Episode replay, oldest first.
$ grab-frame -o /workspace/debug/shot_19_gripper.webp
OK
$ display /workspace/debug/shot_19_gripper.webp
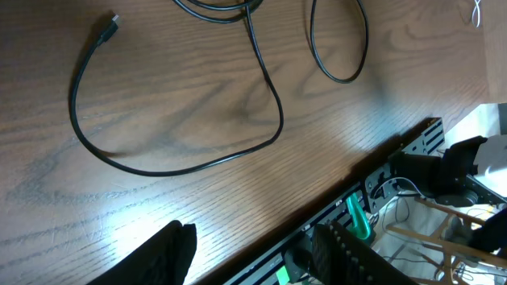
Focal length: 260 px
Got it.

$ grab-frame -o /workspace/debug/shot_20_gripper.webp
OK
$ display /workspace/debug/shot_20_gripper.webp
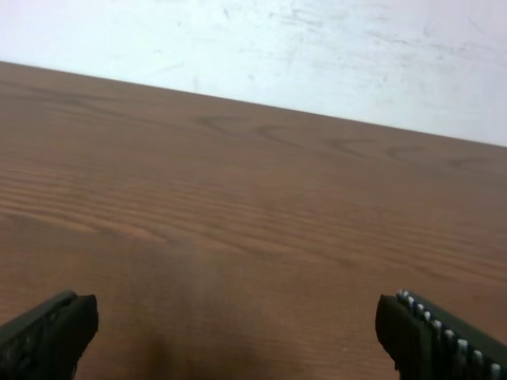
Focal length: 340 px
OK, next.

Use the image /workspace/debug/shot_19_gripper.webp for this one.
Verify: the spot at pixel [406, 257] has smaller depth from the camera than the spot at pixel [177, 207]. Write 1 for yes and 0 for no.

0

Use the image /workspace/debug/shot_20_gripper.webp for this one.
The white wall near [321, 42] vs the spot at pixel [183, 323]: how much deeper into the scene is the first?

About 29.6 centimetres.

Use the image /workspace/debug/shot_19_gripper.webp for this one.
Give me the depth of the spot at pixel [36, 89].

About 21.0 centimetres.

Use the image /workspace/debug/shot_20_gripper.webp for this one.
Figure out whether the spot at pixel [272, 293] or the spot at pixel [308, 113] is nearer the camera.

The spot at pixel [272, 293].

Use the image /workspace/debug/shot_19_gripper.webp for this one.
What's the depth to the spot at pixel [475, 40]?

About 68.9 centimetres.

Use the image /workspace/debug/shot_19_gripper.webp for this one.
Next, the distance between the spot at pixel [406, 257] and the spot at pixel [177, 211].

About 234.9 centimetres.

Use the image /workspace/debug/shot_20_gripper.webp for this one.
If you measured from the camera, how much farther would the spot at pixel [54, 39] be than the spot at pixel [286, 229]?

About 18.8 centimetres.

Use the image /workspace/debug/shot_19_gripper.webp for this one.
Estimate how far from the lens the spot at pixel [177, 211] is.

About 27.7 centimetres.

